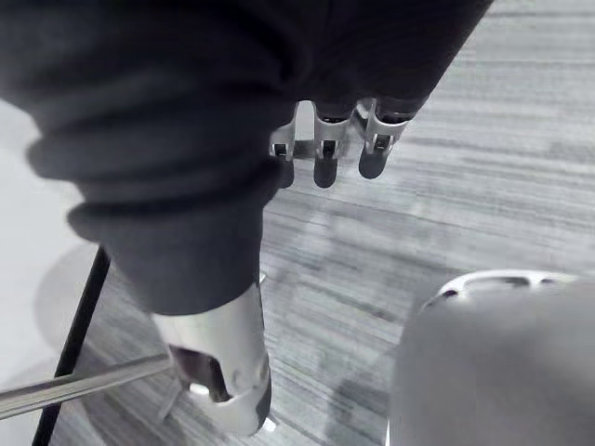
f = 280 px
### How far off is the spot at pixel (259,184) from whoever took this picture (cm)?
About 4.6 cm

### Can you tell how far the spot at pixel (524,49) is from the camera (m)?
About 0.551 m

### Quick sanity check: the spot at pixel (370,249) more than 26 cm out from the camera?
Yes

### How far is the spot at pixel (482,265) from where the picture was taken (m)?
About 0.512 m

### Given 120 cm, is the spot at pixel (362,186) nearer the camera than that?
Yes

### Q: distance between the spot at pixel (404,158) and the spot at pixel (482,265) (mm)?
About 261 mm

